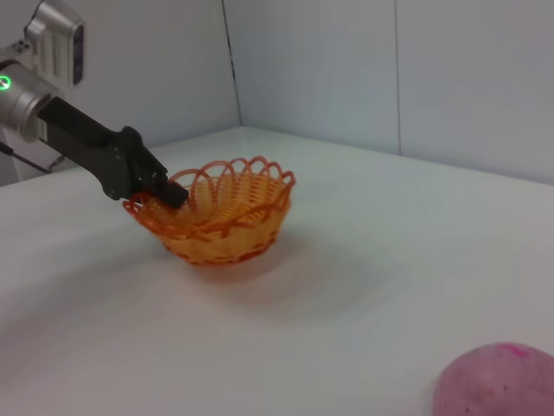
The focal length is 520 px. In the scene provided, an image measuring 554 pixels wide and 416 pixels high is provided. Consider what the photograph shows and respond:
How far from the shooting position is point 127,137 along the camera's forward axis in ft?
1.418

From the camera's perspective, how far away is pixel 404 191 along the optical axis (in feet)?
1.814

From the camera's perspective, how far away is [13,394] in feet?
1.035

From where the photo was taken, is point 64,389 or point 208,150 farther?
point 208,150

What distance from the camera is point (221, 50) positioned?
3.089 ft

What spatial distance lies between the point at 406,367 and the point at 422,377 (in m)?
0.012

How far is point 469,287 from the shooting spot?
0.363 meters

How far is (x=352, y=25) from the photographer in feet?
2.262

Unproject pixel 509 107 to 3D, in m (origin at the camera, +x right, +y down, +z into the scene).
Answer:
(0.232, -0.104, 0.542)

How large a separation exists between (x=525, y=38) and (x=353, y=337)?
14.03 inches

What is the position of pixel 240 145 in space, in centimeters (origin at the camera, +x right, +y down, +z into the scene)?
(-6.9, -10.4, 84.7)

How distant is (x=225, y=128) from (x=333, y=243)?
0.576 metres

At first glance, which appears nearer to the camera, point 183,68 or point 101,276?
point 101,276

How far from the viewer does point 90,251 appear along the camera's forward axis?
19.92 inches

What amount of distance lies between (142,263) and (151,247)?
3.1cm

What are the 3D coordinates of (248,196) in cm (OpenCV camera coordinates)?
(-3.1, -1.2, 47.9)

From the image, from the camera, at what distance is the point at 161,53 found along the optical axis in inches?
34.58

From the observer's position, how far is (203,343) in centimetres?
33.9

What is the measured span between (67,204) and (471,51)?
0.504 metres

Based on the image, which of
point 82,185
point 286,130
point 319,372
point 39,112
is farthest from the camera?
point 286,130

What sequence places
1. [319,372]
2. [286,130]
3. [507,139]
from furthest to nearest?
[286,130] → [507,139] → [319,372]

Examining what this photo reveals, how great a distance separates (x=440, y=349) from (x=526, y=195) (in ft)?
0.853

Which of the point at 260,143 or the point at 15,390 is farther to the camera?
the point at 260,143
